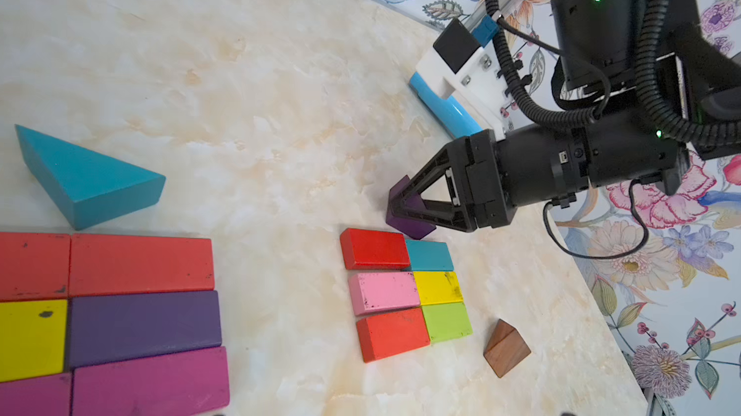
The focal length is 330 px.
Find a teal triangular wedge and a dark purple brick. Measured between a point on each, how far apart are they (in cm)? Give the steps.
Teal triangular wedge: pixel (98, 187), depth ≈ 15.9 cm
Dark purple brick: pixel (120, 326), depth ≈ 15.6 cm
Difference in the image plane ≈ 6.3 cm
Depth difference = 15.9 - 15.6 = 0.3 cm
Total distance = sqrt(difference in the image plane^2 + depth difference^2) = sqrt(6.3^2 + 0.3^2) = 6.3 cm
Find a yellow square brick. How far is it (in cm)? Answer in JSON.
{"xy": [437, 285], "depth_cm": 30.9}
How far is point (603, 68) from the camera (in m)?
0.20
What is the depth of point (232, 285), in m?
0.21
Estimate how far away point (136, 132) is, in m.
0.21
